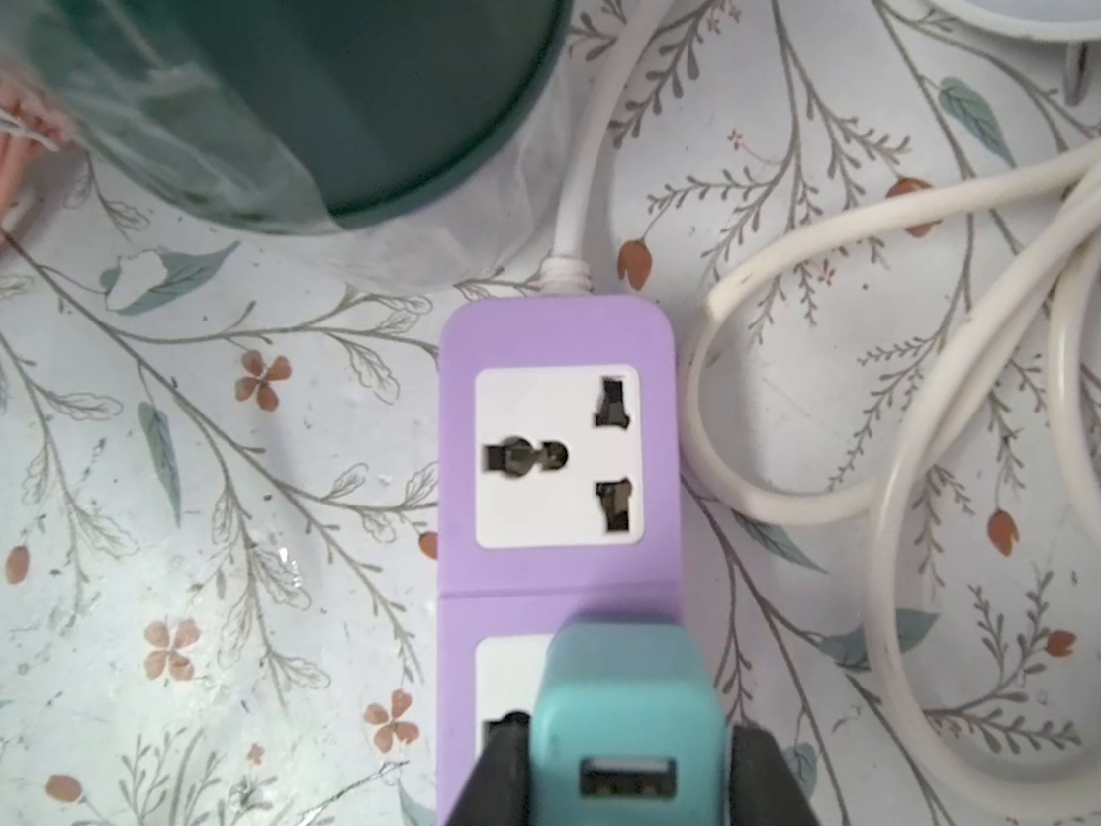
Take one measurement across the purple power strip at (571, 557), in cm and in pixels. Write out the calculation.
True size ≈ 4.8 cm
Edge pixels: (438, 556), (681, 558)
Size in pixels = √((681 - 438)² + (558 - 556)²) = 243 px
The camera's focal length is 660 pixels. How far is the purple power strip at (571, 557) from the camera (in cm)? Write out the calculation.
Distance = focal length × true size / size in pixels = 660 × 4.8 / 243 = 13.0 cm
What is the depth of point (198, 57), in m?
0.074
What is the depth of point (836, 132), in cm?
17.6
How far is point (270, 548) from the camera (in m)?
0.160
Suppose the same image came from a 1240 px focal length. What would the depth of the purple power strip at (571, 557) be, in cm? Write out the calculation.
Distance = focal length × true size / size in pixels = 1240 × 4.8 / 243 = 24.5 cm
